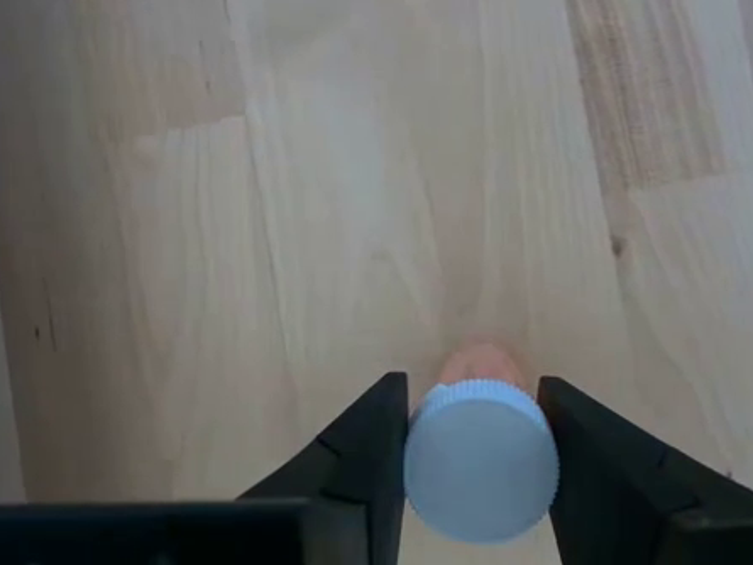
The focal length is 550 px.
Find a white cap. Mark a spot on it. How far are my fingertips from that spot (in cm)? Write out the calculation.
Where the fingertips would meet: pixel (480, 405), depth ≈ 11.0 cm
White cap: pixel (479, 462), depth ≈ 9.1 cm
Forward = object depth - fingertip depth = 9.1 - 11.0 = -1.9 cm
Right of the fingertips ≈ -0.2 cm
Down from the fingertips ≈ 0.6 cm
Total distance = sqrt(forward^2 + right^2 + down^2) = sqrt((-1.9)^2 + (-0.2)^2 + 0.6^2) = 2.0 cm
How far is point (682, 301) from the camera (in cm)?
15.2
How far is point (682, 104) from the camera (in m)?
0.152
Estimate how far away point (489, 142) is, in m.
0.154
